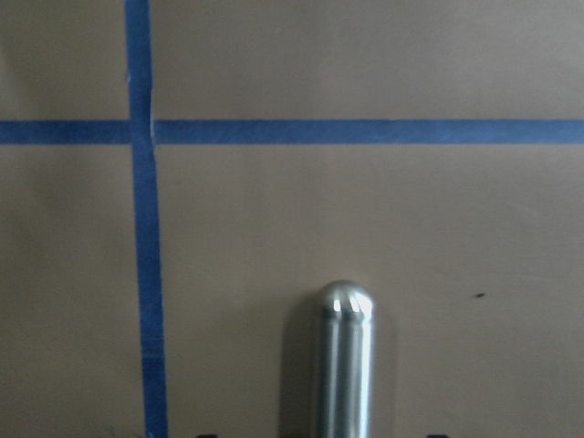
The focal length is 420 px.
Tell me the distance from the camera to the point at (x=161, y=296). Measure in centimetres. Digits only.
17.5
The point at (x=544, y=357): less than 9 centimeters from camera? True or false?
false
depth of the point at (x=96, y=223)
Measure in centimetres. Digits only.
17.2
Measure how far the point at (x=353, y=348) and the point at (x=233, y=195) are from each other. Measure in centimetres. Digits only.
7.6
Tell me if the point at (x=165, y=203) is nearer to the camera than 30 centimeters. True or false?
true
